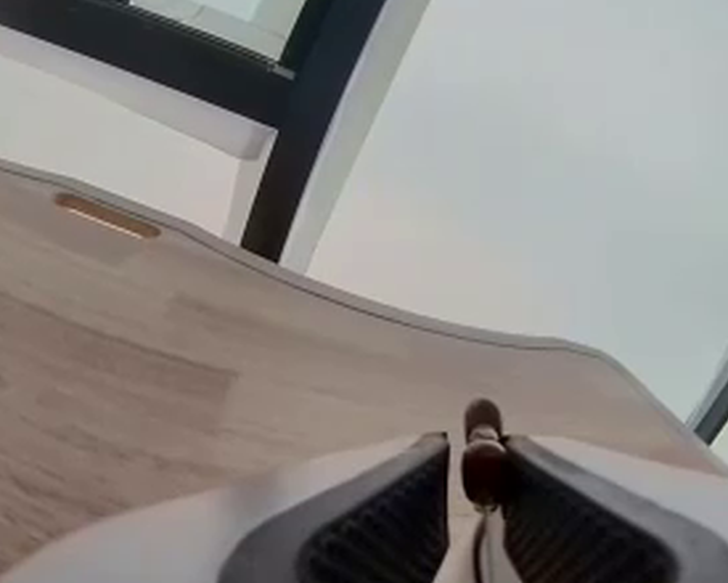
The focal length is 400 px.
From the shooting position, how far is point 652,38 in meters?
0.643

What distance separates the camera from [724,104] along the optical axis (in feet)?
2.305

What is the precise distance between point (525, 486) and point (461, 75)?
783mm

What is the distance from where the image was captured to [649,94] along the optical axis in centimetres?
70.1

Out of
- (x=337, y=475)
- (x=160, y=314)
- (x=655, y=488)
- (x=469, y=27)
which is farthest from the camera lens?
(x=469, y=27)

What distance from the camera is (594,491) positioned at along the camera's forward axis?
0.204 feet

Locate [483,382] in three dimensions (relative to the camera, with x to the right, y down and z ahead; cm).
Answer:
(10.8, 8.8, 36.3)

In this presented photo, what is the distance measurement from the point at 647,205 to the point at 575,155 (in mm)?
268

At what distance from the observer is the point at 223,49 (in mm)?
617

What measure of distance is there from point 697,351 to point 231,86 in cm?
152.3

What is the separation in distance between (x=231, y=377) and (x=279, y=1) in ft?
2.229

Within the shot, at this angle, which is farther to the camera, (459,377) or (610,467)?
(459,377)

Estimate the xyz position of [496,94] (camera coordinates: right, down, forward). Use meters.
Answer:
(0.252, -0.399, 0.710)

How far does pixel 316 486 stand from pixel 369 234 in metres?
0.769

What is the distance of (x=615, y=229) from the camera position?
2.779 feet

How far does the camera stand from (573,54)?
670 millimetres

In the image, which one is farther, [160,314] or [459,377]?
[459,377]

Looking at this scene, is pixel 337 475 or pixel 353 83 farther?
pixel 353 83

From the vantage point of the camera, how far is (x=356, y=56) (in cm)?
59.1

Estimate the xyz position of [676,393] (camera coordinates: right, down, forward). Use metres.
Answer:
(1.071, 0.404, 1.126)

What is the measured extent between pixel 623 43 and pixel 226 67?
824mm

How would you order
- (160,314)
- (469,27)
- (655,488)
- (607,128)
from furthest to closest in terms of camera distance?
1. (607,128)
2. (469,27)
3. (160,314)
4. (655,488)

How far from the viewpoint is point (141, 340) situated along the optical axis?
261mm
